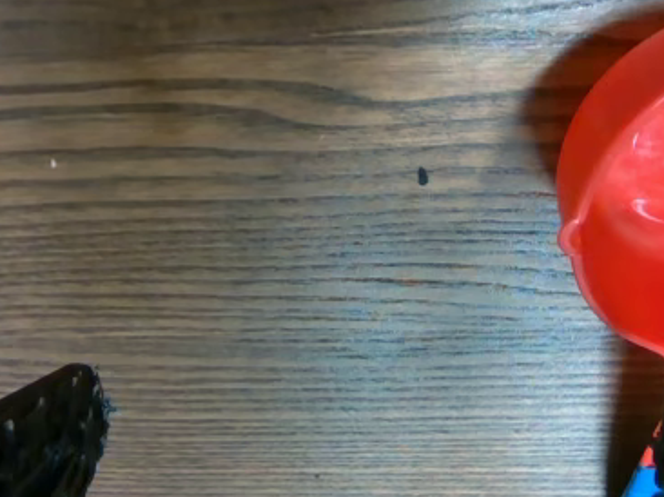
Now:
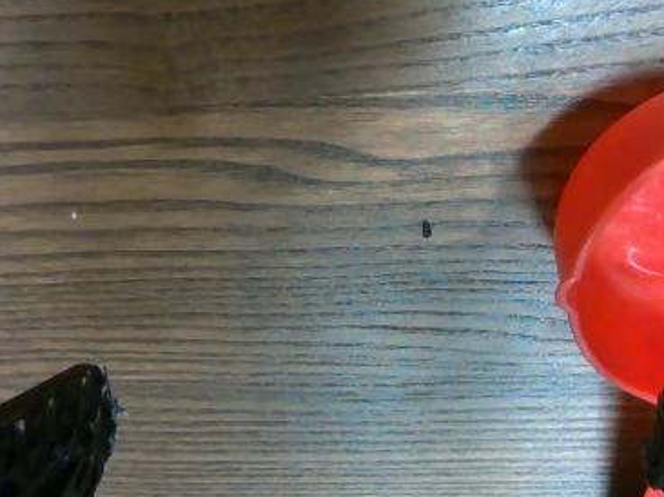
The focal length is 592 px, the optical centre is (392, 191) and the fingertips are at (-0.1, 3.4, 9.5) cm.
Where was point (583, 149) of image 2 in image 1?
[586, 89]
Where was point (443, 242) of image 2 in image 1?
[440, 190]
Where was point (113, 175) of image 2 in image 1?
[93, 120]
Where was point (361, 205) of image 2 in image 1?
[355, 151]
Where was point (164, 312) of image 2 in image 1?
[151, 266]
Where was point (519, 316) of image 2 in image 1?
[519, 268]
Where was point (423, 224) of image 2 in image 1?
[419, 170]
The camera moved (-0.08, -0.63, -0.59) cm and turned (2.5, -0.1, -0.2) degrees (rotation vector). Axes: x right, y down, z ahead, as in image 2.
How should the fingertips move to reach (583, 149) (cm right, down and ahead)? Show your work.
In image 1: (586, 89)
Lens distortion: small
With the camera's turn undone = (586, 89) rotated by (-2.5, 0.1, 0.2) degrees = (586, 116)
Shift in y = 116 − 149 = -33 px
Pixels from centre = 116 − 191 = -75 px
Depth = (focal length × move down − pixels from centre × move ahead) ÷ shift = (592 × (-0.63) − (-75) × (-0.59)) ÷ (-33) = (-372.96 − 44.25) ÷ (-33) = -417.21 ÷ (-33) = 12.6 cm
Right of the camera = (x − centre x) × depth ÷ focal length = (583 − 392) × 12.6 ÷ 592 = 4.1 cm
Down from the camera = (y − centre y) × depth ÷ focal length = (149 − 191) × 12.6 ÷ 592 = -0.9 cm
From the fingertips = (right, down, depth) − fingertips = (4.1, -0.9, 12.6) − (-0.1, 3.4, 9.5) = (4.2, -4.3, 3.1) cm
Between the fingers? no
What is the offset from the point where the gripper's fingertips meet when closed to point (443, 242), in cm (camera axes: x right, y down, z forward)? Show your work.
In image 1: (440, 190)
Lens distortion: small
With the camera's turn undone = (440, 190) rotated by (-2.5, 0.1, 0.2) degrees = (441, 216)
Shift in y = 216 − 242 = -26 px
Pixels from centre = 216 − 191 = 25 px
Depth = (focal length × move down − pixels from centre × move ahead) ÷ shift = (592 × (-0.63) − 25 × (-0.59)) ÷ (-26) = (-372.96 − (-14.75)) ÷ (-26) = -358.21 ÷ (-26) = 13.8 cm
Right of the camera = (x − centre x) × depth ÷ focal length = (443 − 392) × 13.8 ÷ 592 = 1.2 cm
Down from the camera = (y − centre y) × depth ÷ focal length = (242 − 191) × 13.8 ÷ 592 = 1.2 cm
From the fingertips = (right, down, depth) − fingertips = (1.2, 1.2, 13.8) − (-0.1, 3.4, 9.5) = (1.3, -2.2, 4.3) cm
Between the fingers? no
